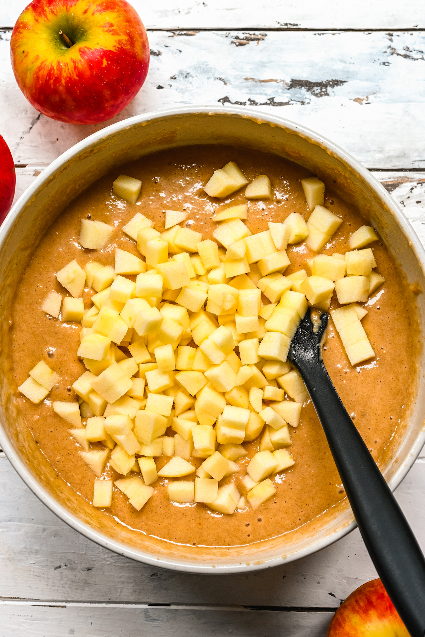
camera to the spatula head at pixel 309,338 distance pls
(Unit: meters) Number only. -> 0.369
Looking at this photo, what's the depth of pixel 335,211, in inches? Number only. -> 15.2
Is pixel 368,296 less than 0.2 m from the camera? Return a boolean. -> False
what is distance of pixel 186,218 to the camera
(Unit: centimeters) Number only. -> 37.9
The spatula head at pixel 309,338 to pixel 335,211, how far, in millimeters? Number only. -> 77
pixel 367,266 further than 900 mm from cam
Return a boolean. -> False
